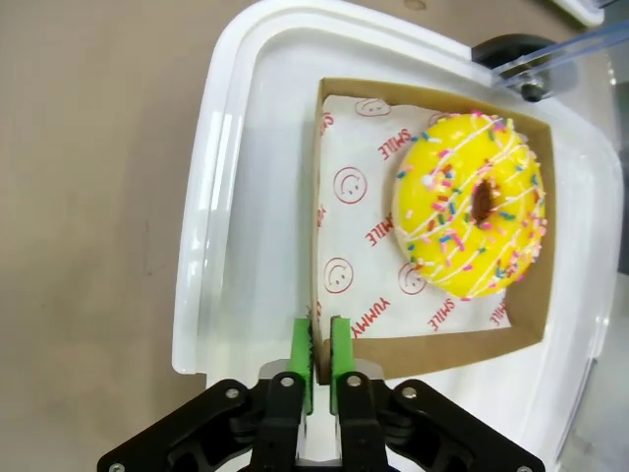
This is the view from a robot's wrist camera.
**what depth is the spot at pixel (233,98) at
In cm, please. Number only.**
13.5

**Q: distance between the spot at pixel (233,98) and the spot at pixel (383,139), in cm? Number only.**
7.5

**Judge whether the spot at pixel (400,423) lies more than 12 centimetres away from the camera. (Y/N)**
N

